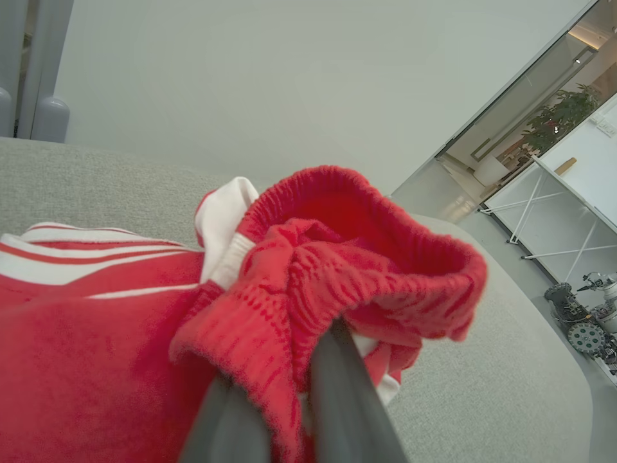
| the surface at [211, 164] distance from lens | 63.2 cm |
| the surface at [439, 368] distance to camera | 32.2 cm |
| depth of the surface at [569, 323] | 239.2 cm |
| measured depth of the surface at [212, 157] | 62.6 cm |
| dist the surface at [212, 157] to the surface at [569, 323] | 284.6 cm |
